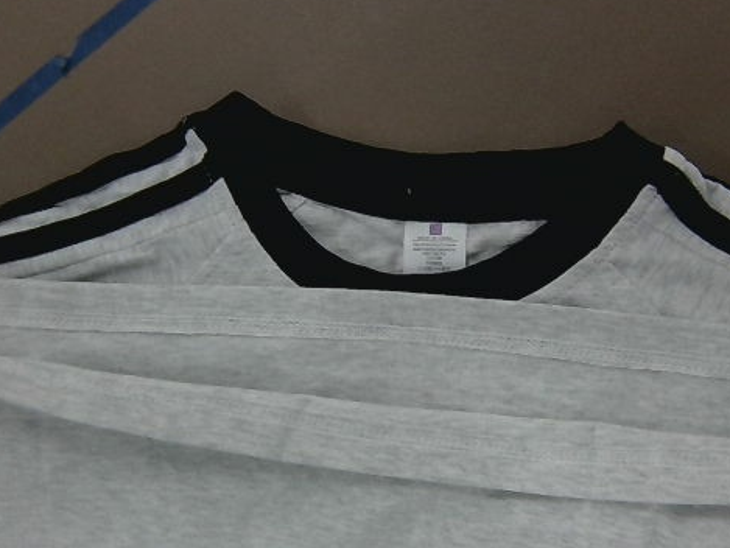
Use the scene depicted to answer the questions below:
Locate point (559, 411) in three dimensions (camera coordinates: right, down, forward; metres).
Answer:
(0.079, 0.056, 0.288)

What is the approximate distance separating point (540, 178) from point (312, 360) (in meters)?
0.122

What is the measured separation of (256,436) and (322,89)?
150 millimetres

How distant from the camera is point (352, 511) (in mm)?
299

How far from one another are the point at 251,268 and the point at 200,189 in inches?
1.61

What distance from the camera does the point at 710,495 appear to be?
0.272m

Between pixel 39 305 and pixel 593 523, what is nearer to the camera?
pixel 593 523

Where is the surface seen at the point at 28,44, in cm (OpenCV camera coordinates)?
(-14.8, -10.2, 33.3)

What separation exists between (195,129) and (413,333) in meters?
0.128

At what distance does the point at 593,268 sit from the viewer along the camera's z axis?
0.287 meters

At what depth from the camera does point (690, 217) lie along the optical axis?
0.281 metres

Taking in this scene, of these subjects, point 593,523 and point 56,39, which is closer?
point 593,523

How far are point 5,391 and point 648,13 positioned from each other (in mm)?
318

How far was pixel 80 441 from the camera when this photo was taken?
1.053 feet

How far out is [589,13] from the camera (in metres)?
0.292

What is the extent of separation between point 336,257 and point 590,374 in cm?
11.6

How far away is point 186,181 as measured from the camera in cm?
31.7

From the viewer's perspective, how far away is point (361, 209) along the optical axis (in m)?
0.305

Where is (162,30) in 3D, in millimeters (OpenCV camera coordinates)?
(-87, -105, 323)

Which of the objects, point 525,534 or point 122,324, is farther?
point 122,324

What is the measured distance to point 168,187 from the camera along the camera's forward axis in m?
0.319
